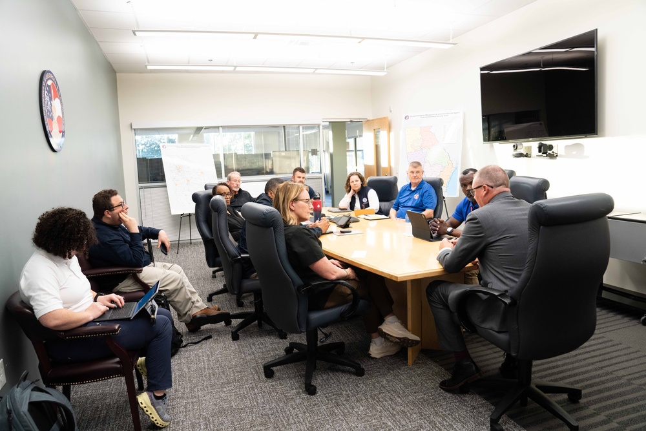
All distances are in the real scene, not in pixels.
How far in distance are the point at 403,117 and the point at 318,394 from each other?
18.4 ft

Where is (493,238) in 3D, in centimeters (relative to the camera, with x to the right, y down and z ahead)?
(79, 11, 208)

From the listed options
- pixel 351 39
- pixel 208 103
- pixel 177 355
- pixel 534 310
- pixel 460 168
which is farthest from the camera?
pixel 208 103

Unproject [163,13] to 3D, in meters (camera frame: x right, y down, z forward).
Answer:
(-1.61, -2.04, 4.57)

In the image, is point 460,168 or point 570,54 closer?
point 570,54

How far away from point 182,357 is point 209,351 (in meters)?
0.18

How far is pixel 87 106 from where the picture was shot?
4383 millimetres

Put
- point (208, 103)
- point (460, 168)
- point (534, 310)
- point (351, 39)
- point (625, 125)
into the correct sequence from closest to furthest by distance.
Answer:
point (534, 310) → point (625, 125) → point (351, 39) → point (460, 168) → point (208, 103)

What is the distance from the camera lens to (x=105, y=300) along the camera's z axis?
2311mm

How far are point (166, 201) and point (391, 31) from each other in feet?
14.4

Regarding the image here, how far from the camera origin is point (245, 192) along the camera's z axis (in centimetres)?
489

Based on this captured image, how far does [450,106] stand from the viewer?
6.25 meters

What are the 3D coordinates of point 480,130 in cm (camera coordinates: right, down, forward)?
(199, -108, 574)

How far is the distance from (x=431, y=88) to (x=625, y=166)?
3.26 m

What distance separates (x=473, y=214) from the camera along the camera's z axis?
7.04ft

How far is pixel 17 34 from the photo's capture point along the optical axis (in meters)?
2.46

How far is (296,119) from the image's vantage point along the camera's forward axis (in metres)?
8.05

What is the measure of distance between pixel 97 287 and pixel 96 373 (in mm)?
959

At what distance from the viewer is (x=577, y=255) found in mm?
1789

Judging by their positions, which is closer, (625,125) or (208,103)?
(625,125)

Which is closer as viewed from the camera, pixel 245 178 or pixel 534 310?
pixel 534 310

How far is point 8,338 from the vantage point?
203cm

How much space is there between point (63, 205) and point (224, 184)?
1589 mm
